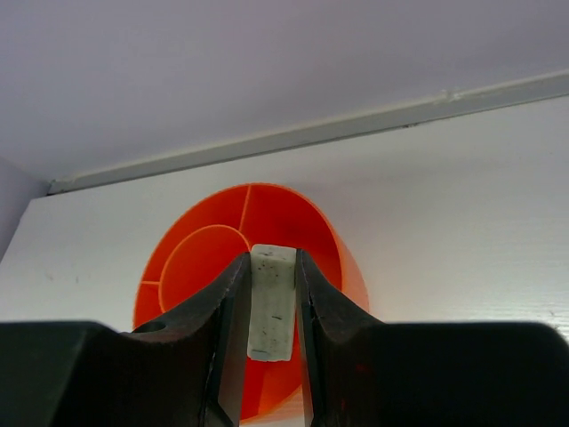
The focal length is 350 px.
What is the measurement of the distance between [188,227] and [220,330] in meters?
0.183

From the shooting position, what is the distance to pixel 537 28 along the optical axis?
0.278 m

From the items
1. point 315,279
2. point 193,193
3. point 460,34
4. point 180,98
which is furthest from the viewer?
point 193,193

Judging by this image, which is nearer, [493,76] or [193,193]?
[493,76]

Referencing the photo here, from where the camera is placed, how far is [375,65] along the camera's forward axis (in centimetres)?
32.3

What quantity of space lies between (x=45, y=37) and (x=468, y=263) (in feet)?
1.376

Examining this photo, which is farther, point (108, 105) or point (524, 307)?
point (108, 105)

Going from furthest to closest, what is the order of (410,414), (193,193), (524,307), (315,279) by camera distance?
(193,193) > (524,307) > (315,279) > (410,414)

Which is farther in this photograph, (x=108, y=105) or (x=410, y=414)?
(x=108, y=105)

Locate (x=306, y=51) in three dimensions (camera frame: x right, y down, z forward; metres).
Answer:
(0.018, -0.149, 0.317)

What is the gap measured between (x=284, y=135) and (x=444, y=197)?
7.79 inches

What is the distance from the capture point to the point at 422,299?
257 mm

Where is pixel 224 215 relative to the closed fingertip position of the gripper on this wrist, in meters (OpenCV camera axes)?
(-0.041, -0.019, 0.116)

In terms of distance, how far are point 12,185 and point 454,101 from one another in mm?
628

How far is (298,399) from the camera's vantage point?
182 mm

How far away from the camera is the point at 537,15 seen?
10.61 inches

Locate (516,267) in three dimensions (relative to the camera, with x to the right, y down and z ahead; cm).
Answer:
(16.0, 3.6, 24.2)

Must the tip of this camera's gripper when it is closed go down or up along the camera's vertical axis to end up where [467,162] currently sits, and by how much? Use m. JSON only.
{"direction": "up", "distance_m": 0.064}

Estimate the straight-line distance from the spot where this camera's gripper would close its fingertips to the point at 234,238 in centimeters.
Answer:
6.9

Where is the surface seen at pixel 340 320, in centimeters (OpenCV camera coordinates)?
(1.2, 2.3, 7.8)

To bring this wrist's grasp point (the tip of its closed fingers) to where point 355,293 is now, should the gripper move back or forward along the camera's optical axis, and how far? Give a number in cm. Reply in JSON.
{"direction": "forward", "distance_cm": 6.1}

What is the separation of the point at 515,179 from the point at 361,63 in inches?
6.48

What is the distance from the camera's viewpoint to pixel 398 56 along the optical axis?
312 millimetres

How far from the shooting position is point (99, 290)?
400 millimetres

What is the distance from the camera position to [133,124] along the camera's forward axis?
0.426 metres

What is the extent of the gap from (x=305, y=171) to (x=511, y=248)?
19.3cm

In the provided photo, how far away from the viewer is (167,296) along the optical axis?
207 millimetres
